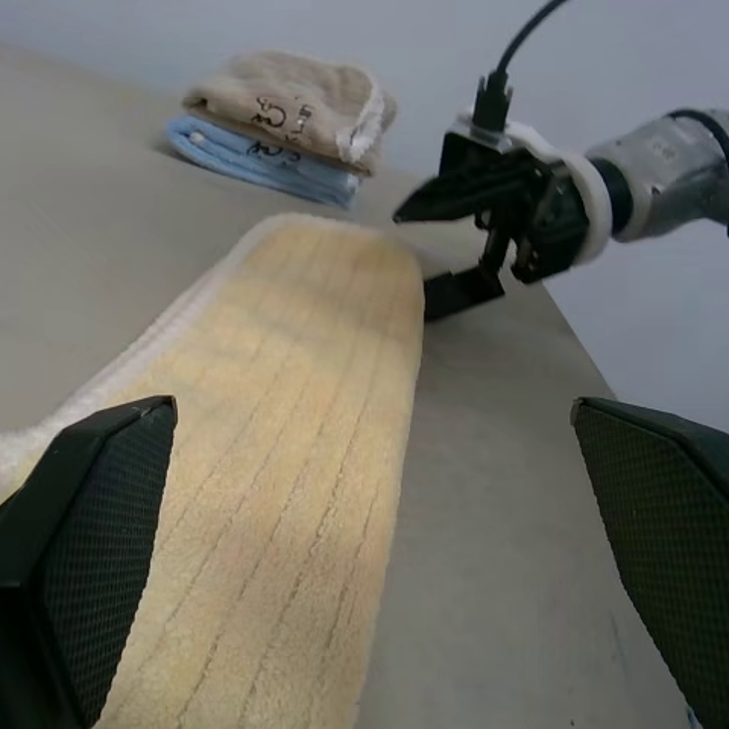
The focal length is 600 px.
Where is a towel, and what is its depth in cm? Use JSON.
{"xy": [296, 102], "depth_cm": 43.7}
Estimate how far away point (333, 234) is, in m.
0.387
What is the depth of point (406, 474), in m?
0.222
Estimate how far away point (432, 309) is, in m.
0.340
